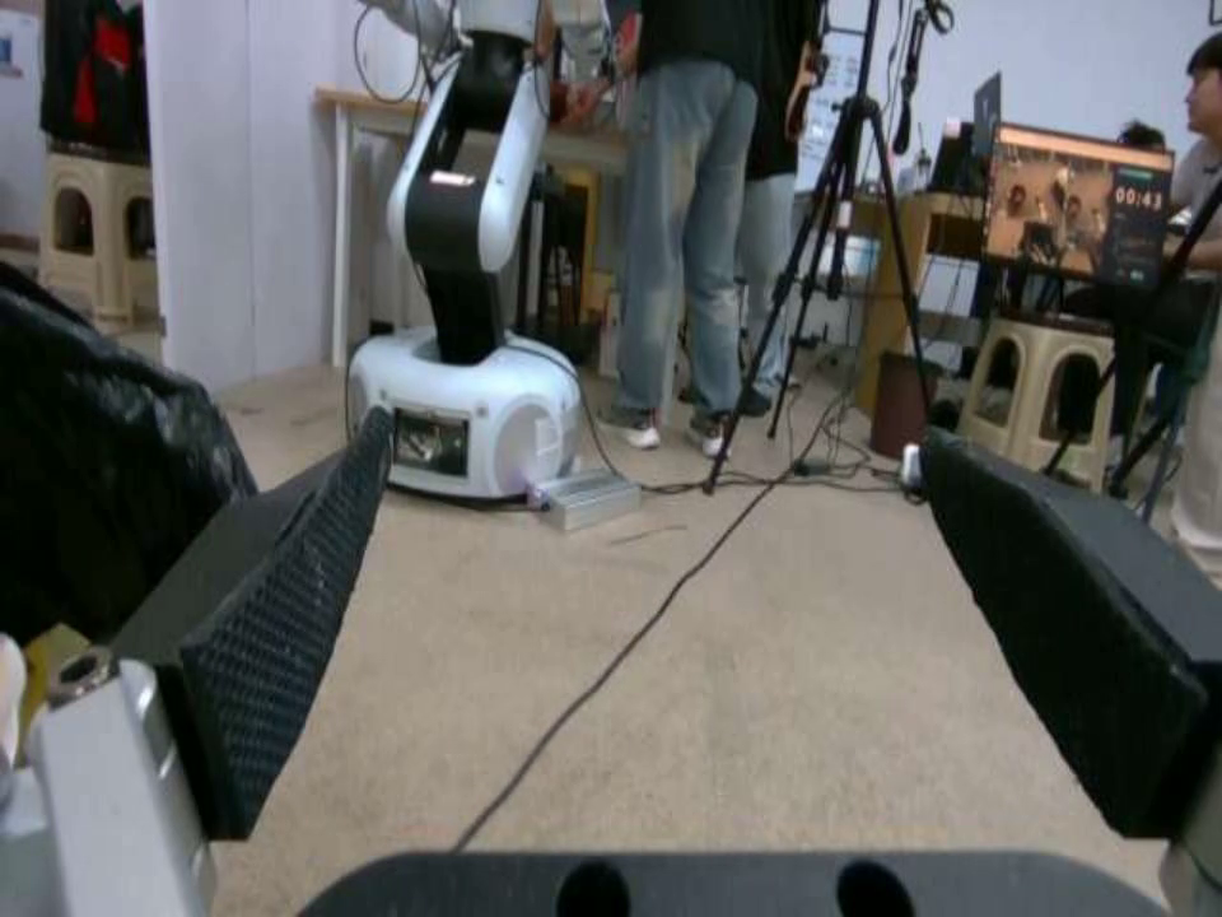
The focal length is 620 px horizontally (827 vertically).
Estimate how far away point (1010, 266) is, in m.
1.76
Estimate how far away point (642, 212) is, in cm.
157.7
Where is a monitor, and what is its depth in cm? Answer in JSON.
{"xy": [1076, 205], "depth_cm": 175.2}
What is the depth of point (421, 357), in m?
1.35
